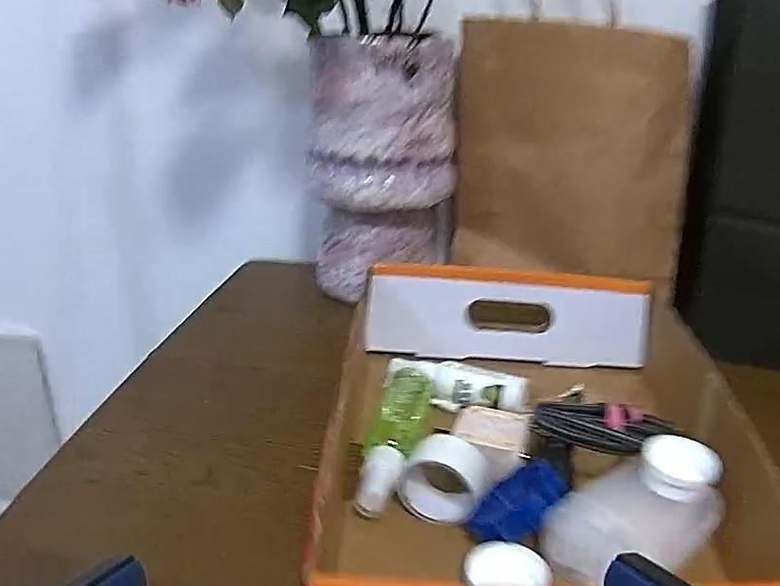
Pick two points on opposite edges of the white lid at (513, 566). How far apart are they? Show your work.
Physical size ~ 4.5 cm
Endpoints: (462, 565), (549, 567)
Size in the image = sqrt((549 - 462)**2 + (567 - 565)**2) = 87 px
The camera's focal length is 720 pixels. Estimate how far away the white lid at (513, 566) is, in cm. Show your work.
Depth = focal length * physical size / size in the image = 720 * 4.5 / 87 = 37.2 cm
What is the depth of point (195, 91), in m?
0.720
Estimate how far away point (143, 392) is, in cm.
53.3
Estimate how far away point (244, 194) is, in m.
0.768
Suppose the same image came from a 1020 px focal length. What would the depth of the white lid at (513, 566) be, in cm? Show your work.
Depth = focal length * physical size / size in the image = 1020 * 4.5 / 87 = 52.8 cm
